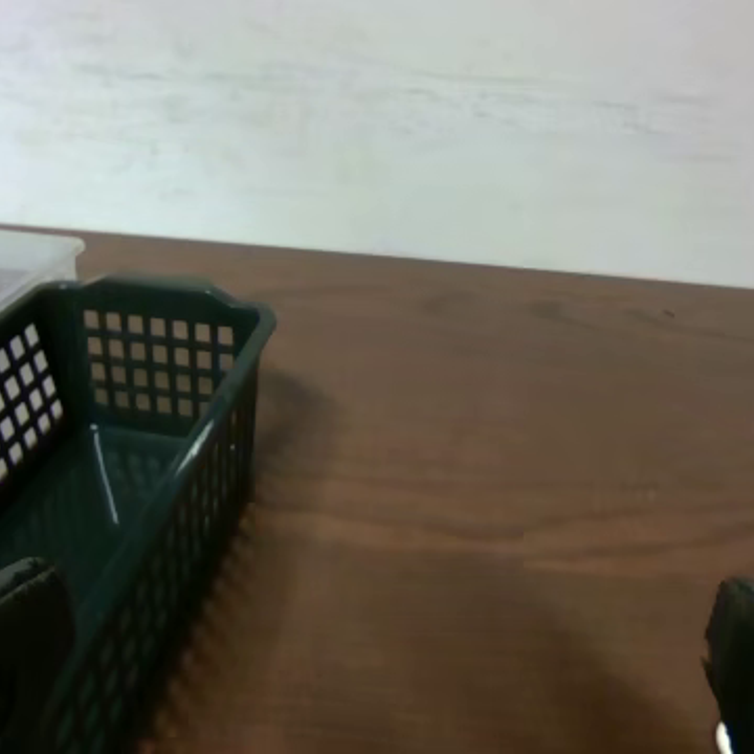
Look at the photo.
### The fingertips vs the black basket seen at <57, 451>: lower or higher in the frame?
In the frame, the fingertips appear lower than the black basket seen at <57, 451>.

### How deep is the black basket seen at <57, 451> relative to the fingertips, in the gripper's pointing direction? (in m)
Approximately 0.243 m.

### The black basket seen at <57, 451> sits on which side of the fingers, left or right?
Going by the photo, left.

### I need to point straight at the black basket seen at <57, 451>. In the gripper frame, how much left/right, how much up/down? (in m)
It's 0.178 m left and 0.119 m down.

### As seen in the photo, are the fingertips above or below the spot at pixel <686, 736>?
In the photo, the fingertips are above the spot at pixel <686, 736>.

